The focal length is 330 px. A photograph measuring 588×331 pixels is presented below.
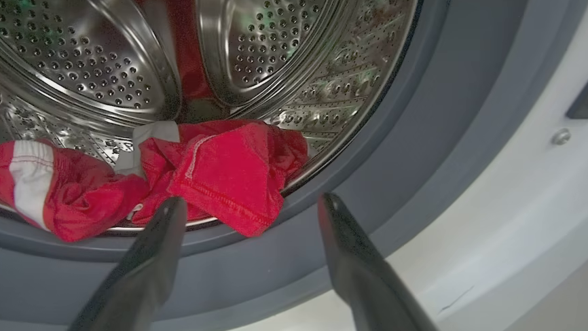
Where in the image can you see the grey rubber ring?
(438, 112)

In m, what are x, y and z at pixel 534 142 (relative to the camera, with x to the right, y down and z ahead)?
(0.117, -0.011, 0.171)

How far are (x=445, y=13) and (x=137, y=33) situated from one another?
37.1 cm

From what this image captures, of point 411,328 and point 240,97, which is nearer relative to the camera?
point 411,328

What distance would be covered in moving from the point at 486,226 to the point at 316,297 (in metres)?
0.11

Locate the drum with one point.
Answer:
(66, 44)

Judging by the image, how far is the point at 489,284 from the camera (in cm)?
22.4

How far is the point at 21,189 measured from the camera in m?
0.18

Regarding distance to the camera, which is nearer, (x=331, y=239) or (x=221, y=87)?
(x=331, y=239)

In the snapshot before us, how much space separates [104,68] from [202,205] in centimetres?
30.9

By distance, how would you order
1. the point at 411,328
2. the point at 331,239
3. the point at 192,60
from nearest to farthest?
1. the point at 411,328
2. the point at 331,239
3. the point at 192,60

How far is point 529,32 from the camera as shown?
0.13m

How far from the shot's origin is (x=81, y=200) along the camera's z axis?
20.2cm

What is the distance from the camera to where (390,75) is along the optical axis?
0.670 ft

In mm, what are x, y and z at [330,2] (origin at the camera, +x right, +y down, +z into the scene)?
(48, -217, 451)

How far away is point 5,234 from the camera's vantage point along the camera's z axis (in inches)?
7.08

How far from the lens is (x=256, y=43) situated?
459 mm

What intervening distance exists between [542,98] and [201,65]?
0.40 m

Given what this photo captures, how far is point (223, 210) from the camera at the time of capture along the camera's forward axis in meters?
0.21

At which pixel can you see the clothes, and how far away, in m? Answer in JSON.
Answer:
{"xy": [229, 174], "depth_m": 0.214}
